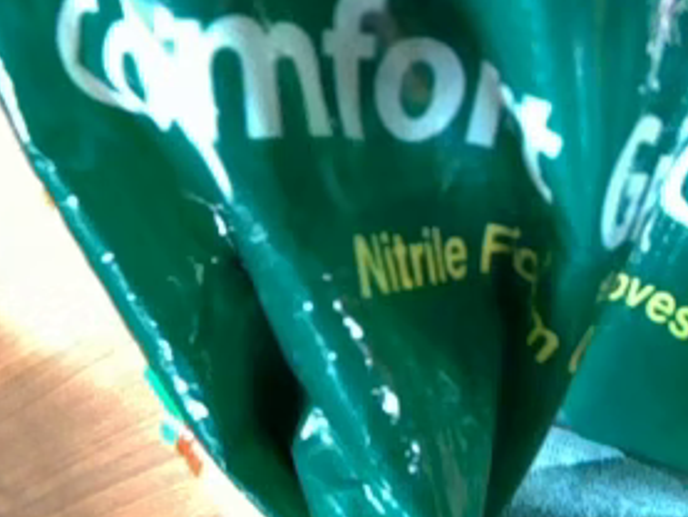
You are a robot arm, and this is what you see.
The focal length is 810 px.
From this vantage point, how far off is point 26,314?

47.0 centimeters

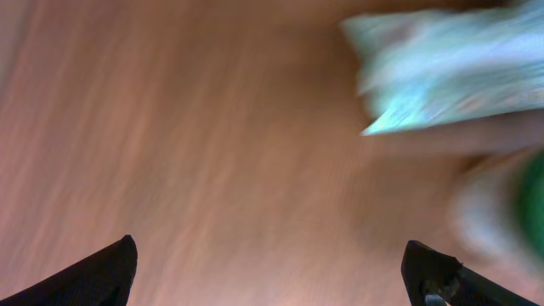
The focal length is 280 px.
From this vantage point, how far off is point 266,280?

20.3 centimeters

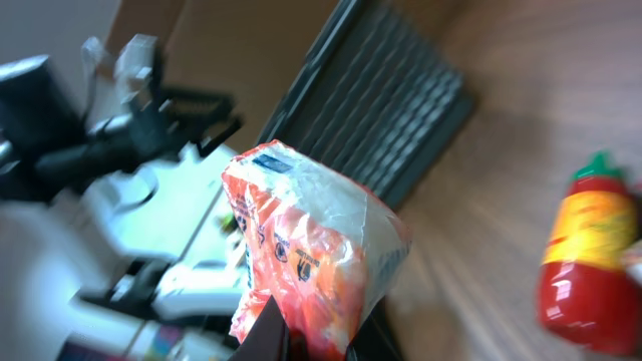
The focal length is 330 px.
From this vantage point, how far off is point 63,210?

39.6 centimeters

